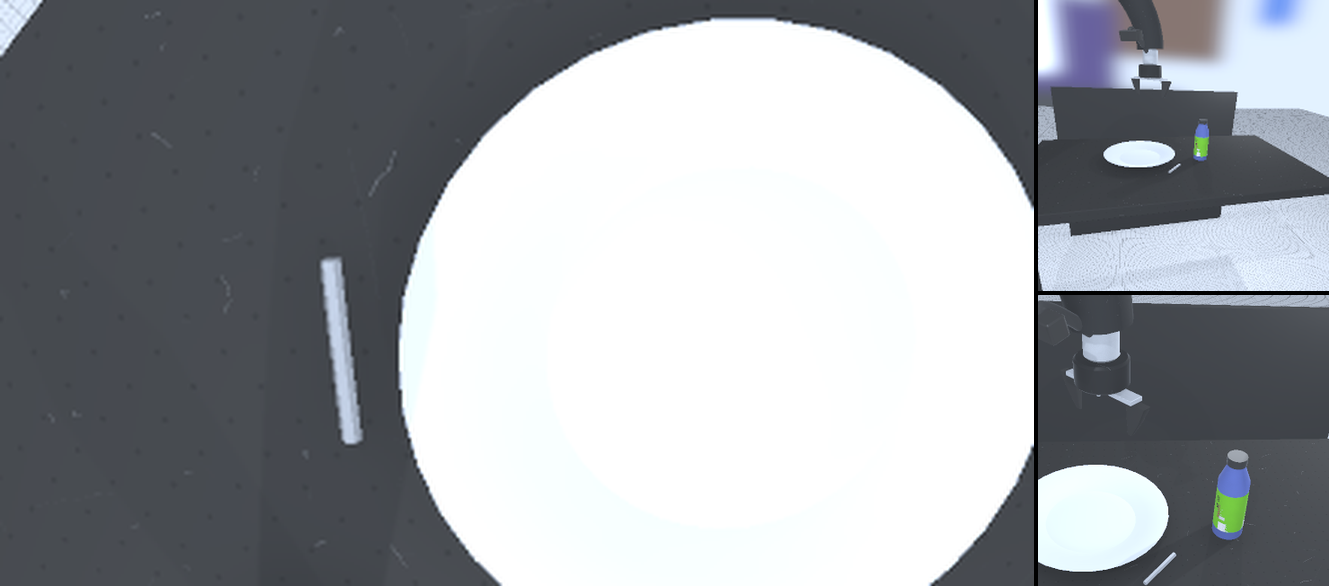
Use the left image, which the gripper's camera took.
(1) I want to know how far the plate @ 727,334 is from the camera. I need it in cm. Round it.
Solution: 37 centimetres.
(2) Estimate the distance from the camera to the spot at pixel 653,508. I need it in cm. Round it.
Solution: 39 centimetres.
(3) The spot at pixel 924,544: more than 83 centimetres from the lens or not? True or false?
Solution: False.
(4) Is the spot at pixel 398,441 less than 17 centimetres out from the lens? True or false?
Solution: False.
